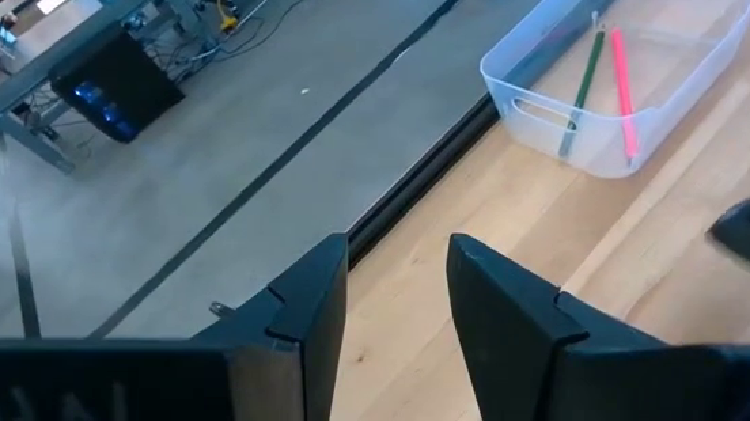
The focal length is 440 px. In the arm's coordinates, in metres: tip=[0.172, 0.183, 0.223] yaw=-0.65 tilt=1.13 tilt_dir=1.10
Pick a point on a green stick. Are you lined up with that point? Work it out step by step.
Green stick: pixel (586, 80)
Going straight down, the gripper lands: below the image
Error right in the image ≈ 0.140 m
Error up in the image ≈ 0.301 m
Image right, in the arm's axes = (cos(yaw), sin(yaw)) = (cos(-0.65), sin(-0.65)) = (0.796, -0.605)
Image up, in the arm's axes = (-sin(yaw), cos(yaw)) = (0.605, 0.796)
Move = error right × image right + error up × image up = 0.140 × (0.796, -0.605) + 0.301 × (0.605, 0.796) = (0.294, 0.155) m
New position = tip + move = (0.172, 0.183) + (0.294, 0.155) = (0.466, 0.338) m
Length of the move = √(0.294² + 0.155²) = 0.332 m
Lined up (within 0.02 m)? 0.332 ≥ 0.02, so no
